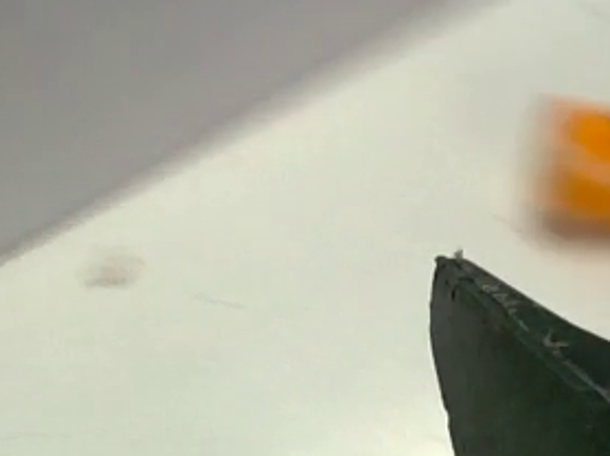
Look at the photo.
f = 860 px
I want to know how far the surface at (189,178) is from the camera.
(1) 31.0 cm
(2) 60.5 cm
-> 2
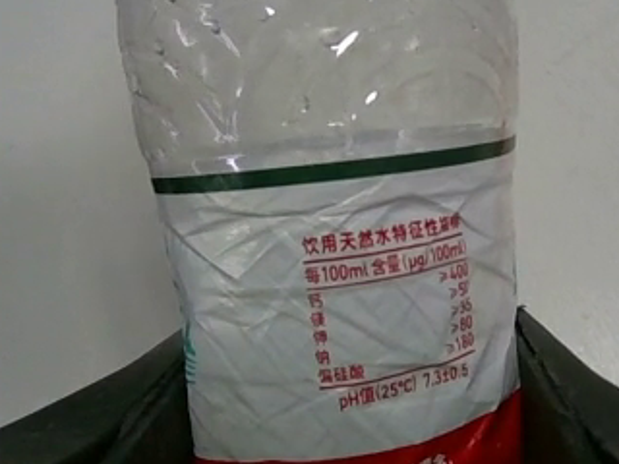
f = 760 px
I want to know how far the surface at (465,358) is from the camera.
(1) 10.2 cm
(2) 6.4 cm
-> 1
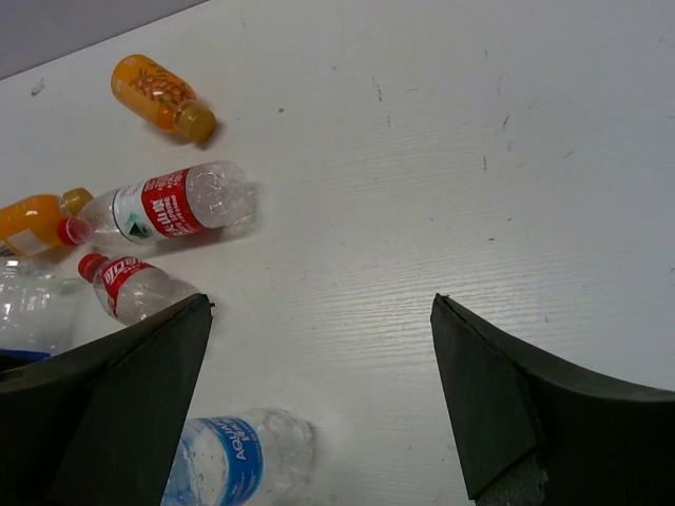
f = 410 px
I want to know how far the surface at (386,70) is from the camera.
(1) 25.5 cm
(2) 42.0 cm
-> 2
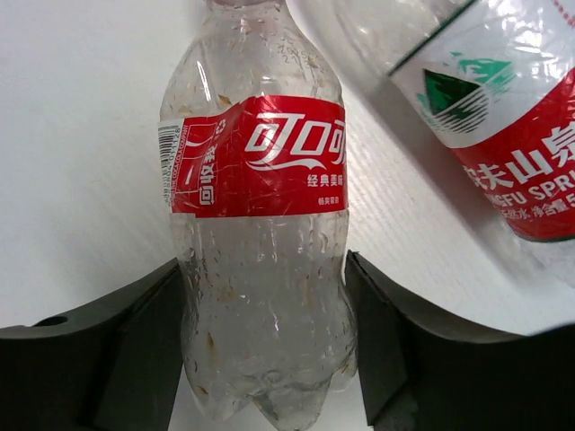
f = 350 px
I want to know how far the surface at (548,233) is from the camera.
(1) 8.6 cm
(2) 13.0 cm
-> 2
